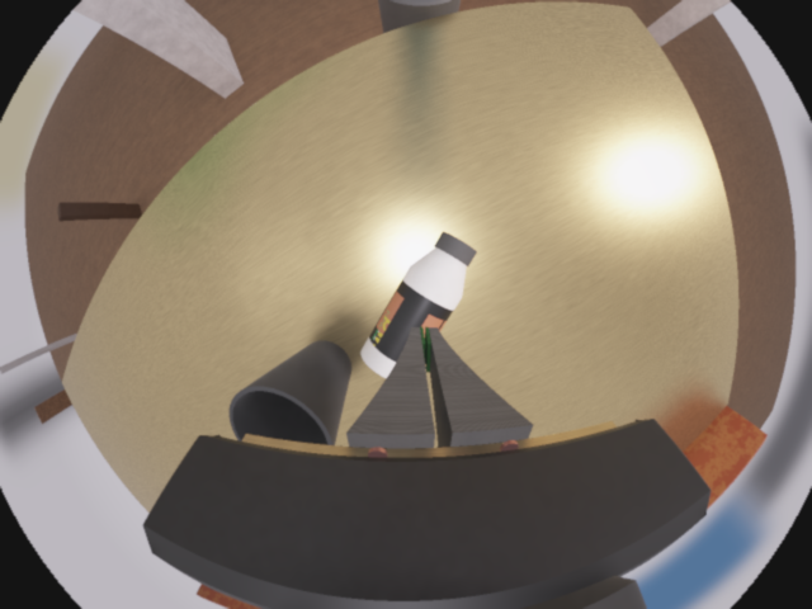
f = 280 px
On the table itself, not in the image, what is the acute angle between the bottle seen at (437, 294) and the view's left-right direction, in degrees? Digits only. 60
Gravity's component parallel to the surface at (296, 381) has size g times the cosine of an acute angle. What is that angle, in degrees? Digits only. 6
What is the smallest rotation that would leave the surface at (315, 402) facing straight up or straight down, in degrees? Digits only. 85
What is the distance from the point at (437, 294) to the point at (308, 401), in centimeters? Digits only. 10.6
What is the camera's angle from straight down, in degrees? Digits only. 13
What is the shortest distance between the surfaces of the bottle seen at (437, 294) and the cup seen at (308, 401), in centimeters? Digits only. 2.0
